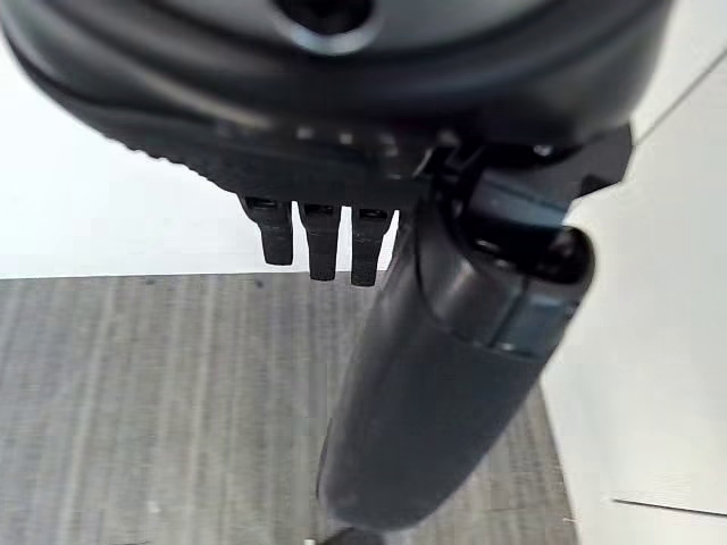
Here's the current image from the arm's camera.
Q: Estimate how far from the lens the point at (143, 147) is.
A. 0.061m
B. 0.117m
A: A. 0.061m
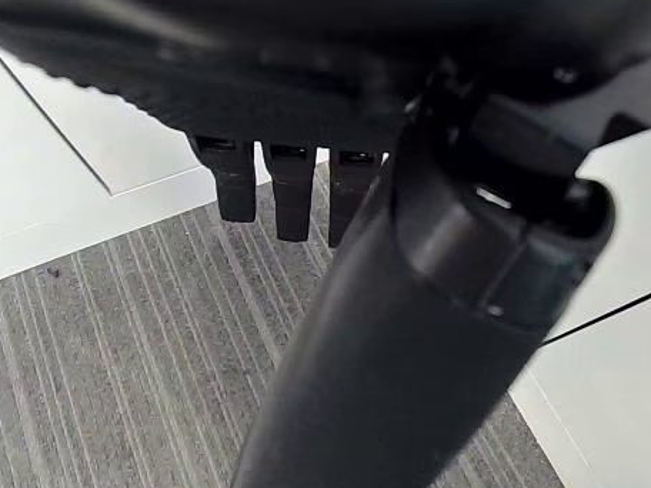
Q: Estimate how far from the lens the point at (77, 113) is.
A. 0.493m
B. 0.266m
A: A. 0.493m
